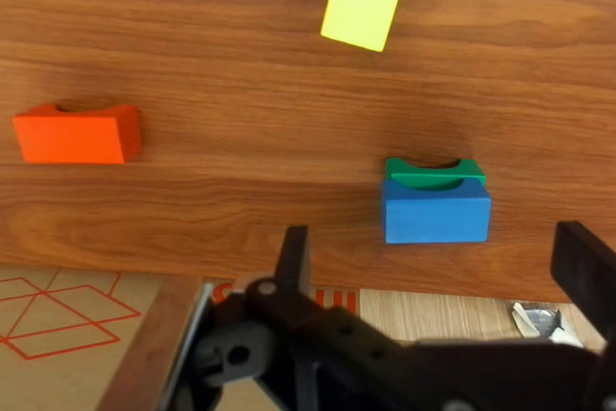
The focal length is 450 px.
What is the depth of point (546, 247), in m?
0.36
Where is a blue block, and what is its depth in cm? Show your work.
Pixel: (436, 219)
Edges: (382, 211), (489, 209)
Apparent size = √((489 − 382)² + (211 − 209)²) = 107 px
Physical size ≈ 6.5 cm
Depth = focal length × physical size ÷ apparent size = 450 × 6.5 ÷ 107 = 27.3 cm
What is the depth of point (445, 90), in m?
0.30
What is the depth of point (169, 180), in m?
0.33
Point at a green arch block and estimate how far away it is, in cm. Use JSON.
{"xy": [434, 171], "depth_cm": 30.0}
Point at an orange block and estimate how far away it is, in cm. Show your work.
Pixel: (74, 138)
Edges: (77, 111), (77, 163)
Apparent size = 163 − 111 = 52 px
Physical size ≈ 3.3 cm
Depth = focal length × physical size ÷ apparent size = 450 × 3.3 ÷ 52 = 28.6 cm
